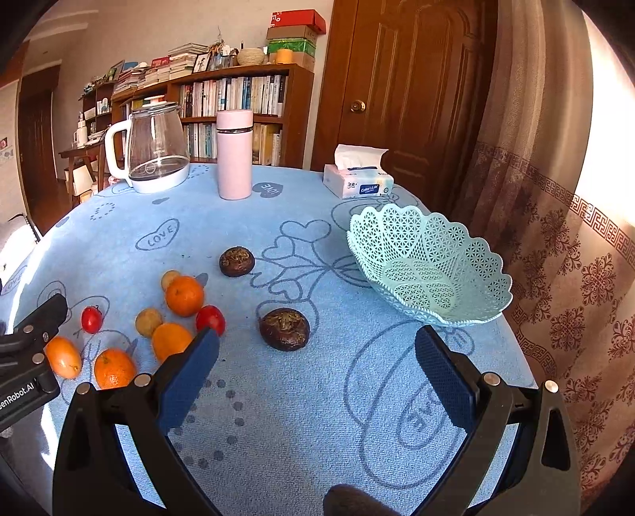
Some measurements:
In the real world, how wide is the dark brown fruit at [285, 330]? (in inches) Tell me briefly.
I'd put it at 1.7 inches.
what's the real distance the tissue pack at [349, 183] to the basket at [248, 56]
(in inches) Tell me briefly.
37.6 inches or so.
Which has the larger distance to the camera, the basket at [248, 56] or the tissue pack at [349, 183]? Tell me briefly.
The basket, I'd say.
